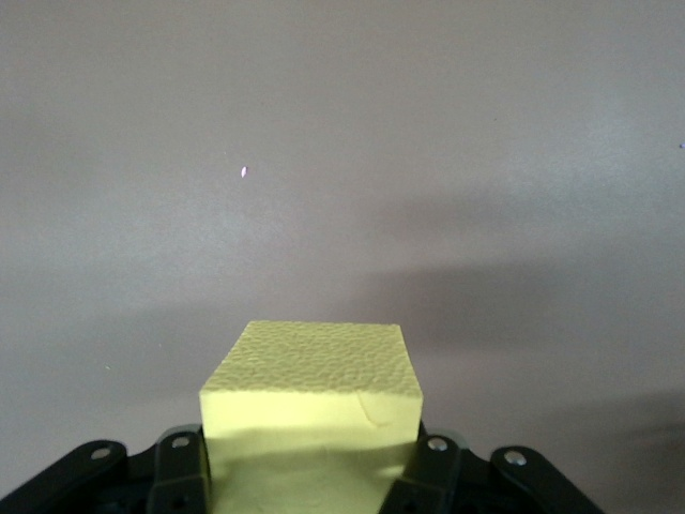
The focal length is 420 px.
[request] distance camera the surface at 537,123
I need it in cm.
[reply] Around 33.7 centimetres.
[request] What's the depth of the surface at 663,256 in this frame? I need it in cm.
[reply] Roughly 34.5 centimetres from the viewpoint.
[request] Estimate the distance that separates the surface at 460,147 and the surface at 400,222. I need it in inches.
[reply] Estimated: 3.1 inches.
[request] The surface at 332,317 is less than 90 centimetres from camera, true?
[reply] yep
